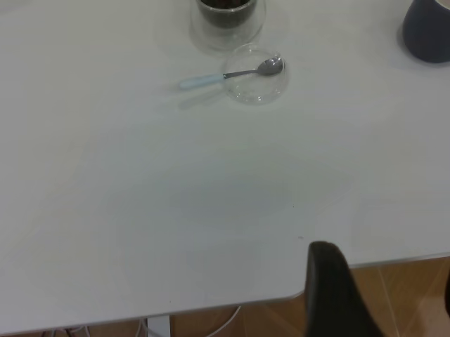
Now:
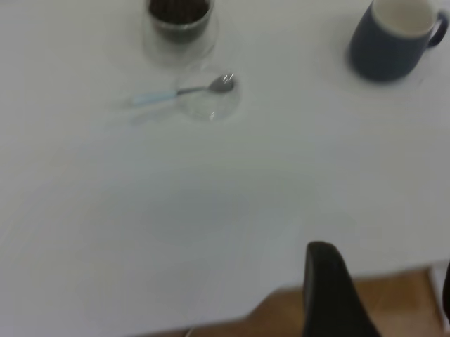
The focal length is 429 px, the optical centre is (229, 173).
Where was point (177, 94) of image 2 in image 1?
[224, 78]
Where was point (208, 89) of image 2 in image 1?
[256, 72]
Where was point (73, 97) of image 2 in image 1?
[125, 83]
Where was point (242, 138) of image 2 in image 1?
[290, 122]
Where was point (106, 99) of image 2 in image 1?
[156, 84]
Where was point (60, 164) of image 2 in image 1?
[115, 147]
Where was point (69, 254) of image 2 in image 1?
[125, 233]
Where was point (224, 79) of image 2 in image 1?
[272, 62]
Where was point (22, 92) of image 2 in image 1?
[78, 78]
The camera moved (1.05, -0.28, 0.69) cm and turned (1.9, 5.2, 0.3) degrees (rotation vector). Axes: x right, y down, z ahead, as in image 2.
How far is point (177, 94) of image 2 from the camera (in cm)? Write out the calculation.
Same point in image 1: (224, 78)
Lens distortion: small
Without the rotation = (224, 78) rotated by (-1.9, -5.2, -0.3) degrees = (185, 93)
Shift in x = 185 - 177 = 8 px, too small to triangulate
Depth by eye ≈ 56.3 cm
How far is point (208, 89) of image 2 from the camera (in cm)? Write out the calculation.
Same point in image 1: (256, 72)
Lens distortion: small
Without the rotation = (256, 72) rotated by (-1.9, -5.2, -0.3) degrees = (216, 87)
Shift in x = 216 - 208 = 8 px, too small to triangulate
Depth by eye ≈ 56.8 cm
